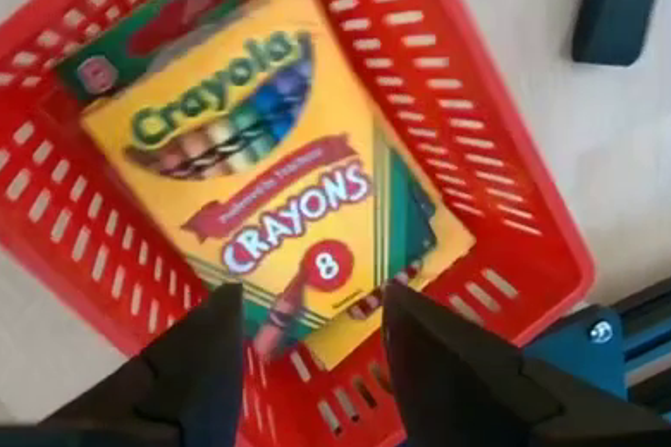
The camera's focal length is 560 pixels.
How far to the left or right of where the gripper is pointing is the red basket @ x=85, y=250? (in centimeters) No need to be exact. For the red basket @ x=85, y=250: 6cm to the left.
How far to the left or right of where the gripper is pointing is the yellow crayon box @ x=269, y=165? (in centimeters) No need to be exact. For the yellow crayon box @ x=269, y=165: 1cm to the left.
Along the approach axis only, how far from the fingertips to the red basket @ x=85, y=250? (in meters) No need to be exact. The red basket @ x=85, y=250: 0.03m.
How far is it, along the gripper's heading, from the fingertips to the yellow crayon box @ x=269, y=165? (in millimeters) 62mm more.
